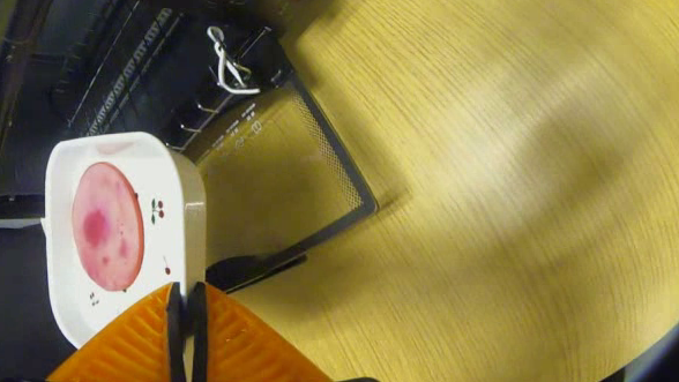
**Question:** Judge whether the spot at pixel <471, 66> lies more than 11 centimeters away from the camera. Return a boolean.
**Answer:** True

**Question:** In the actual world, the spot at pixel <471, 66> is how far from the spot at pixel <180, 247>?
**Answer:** 17.8 centimeters

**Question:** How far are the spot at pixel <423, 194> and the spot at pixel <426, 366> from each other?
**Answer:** 11.8 centimeters

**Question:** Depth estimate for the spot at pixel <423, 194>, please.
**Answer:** 20.5 centimeters

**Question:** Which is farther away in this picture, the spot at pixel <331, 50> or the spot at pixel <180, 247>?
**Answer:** The spot at pixel <331, 50>

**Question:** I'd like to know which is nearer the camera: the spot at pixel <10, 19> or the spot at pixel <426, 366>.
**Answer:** The spot at pixel <10, 19>

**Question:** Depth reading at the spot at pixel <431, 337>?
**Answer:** 19.7 centimeters

